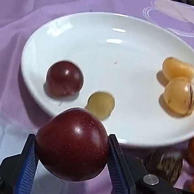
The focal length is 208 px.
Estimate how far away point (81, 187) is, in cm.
16.8
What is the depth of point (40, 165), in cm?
18.1
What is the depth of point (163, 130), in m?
0.208
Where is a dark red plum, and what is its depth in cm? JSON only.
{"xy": [72, 144], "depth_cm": 9.5}
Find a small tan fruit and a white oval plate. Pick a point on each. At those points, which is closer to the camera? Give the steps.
Small tan fruit: at (99, 105), depth ≈ 20.6 cm
White oval plate: at (125, 32), depth ≈ 34.0 cm
Compare the depths: 20.6 < 34.0
Closer: small tan fruit
